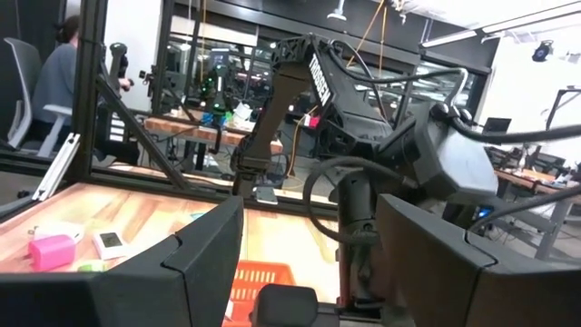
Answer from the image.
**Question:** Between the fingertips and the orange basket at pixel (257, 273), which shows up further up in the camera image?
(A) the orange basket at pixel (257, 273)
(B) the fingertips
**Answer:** B

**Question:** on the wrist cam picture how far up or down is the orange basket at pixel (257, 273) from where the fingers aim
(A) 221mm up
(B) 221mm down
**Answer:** B

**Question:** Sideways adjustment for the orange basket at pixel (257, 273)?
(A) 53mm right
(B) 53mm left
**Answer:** B

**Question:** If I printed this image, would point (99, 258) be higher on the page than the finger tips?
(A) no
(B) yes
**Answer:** A

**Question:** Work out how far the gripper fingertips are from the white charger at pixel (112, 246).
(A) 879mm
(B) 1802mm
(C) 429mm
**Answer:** C

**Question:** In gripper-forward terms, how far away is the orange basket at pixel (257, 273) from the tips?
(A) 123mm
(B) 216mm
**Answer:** B

